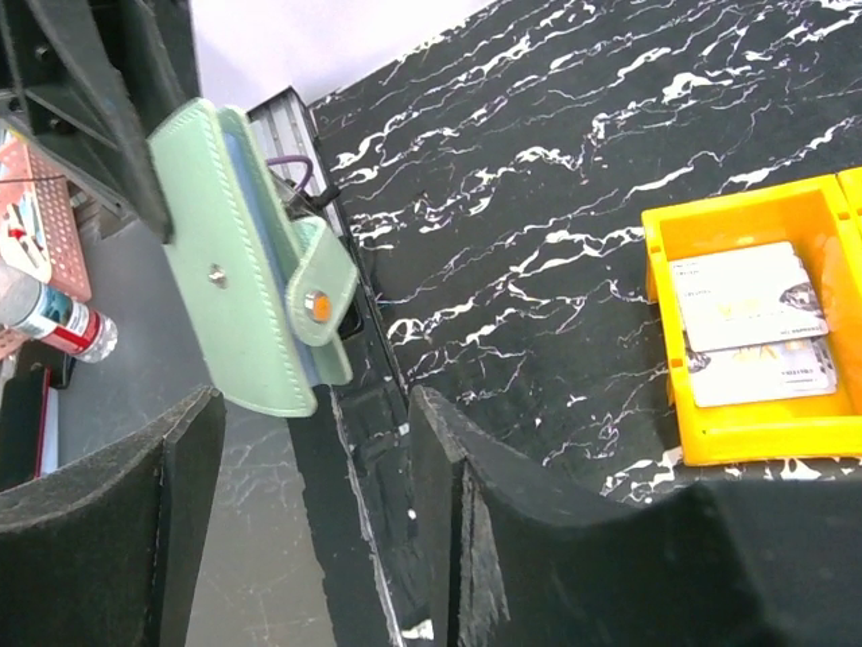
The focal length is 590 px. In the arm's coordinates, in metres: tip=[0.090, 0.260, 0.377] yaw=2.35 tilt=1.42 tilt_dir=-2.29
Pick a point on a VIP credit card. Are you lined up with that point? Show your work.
VIP credit card: pixel (785, 370)
Going straight down, the gripper lands at: (543, 572)
Offset right in the image: about 0.194 m
Offset up in the image: about 0.119 m
Image right, in the arm's axes = (cos(yaw), sin(yaw)) = (cos(2.35), sin(2.35)) = (-0.703, 0.711)
Image up, in the arm's axes = (-sin(yaw), cos(yaw)) = (-0.711, -0.703)
Move = offset right * image right + offset up * image up = 0.194 * (-0.703, 0.711) + 0.119 * (-0.711, -0.703) = (-0.221, 0.054) m
New position = tip + move = (0.090, 0.260) + (-0.221, 0.054) = (-0.131, 0.314) m
Distance to move = sqrt((-0.221)^2 + 0.054^2) = 0.228 m
Lined up (within 0.02 m)? 0.228 >= 0.02, so no
